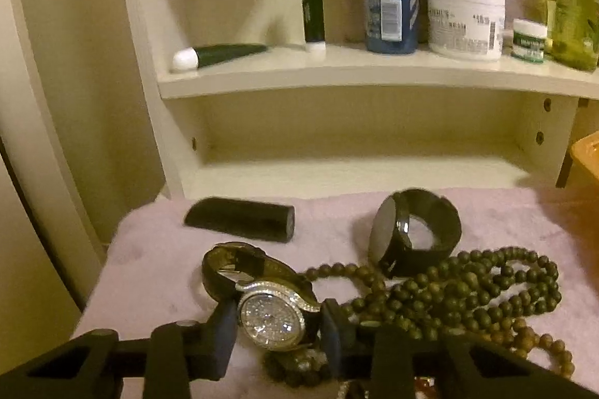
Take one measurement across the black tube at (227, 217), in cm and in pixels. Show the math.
Real span: about 7.3 cm
Endpoints: (186, 212), (294, 225)
Span in pixels = sqrt((294 - 186)^2 + (225 - 212)^2) = 109 px
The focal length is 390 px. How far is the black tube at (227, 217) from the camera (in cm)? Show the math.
Depth = focal length * real span / span in pixels = 390 * 7.3 / 109 = 26.1 cm
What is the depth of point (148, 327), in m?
0.191
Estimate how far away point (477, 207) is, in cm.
25.4
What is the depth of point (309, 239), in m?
0.241
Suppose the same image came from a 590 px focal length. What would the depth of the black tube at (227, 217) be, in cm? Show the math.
Depth = focal length * real span / span in pixels = 590 * 7.3 / 109 = 39.5 cm
